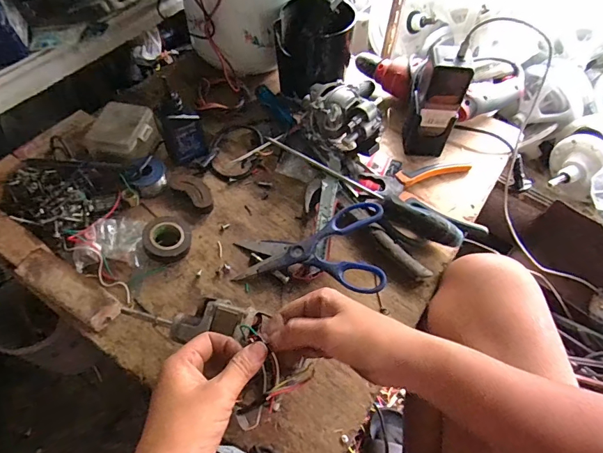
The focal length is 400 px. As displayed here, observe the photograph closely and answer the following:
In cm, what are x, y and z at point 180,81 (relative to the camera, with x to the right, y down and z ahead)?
(-22.8, -27.2, 75.2)

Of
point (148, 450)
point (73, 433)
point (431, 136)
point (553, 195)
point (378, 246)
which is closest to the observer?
point (148, 450)

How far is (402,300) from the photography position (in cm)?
50.0

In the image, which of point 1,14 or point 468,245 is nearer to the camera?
point 1,14

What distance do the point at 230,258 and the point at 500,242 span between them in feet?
1.858

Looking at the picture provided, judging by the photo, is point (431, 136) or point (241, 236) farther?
point (431, 136)

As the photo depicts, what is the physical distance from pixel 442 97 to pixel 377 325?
1.252 feet

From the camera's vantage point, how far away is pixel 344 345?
0.297 metres

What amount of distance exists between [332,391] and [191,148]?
0.388m

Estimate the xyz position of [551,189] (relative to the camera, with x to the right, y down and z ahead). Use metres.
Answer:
(0.503, -0.073, 0.803)

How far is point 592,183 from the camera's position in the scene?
2.245 ft

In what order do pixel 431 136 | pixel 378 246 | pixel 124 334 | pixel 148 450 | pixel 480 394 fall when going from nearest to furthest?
pixel 148 450 < pixel 480 394 < pixel 124 334 < pixel 378 246 < pixel 431 136

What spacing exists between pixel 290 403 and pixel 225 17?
56.2 centimetres

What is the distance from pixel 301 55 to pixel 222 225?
292 mm

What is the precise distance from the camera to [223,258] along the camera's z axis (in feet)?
1.729

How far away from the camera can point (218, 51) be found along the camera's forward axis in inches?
25.30

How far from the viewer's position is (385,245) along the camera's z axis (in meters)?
0.526

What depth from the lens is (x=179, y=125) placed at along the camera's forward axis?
0.567 m

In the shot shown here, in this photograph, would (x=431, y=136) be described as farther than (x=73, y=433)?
No

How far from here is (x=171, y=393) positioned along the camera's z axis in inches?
10.98

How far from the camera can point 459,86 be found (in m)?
0.537

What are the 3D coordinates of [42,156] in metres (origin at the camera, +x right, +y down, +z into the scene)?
(-0.371, -0.100, 0.572)

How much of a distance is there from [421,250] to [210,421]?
0.372 metres
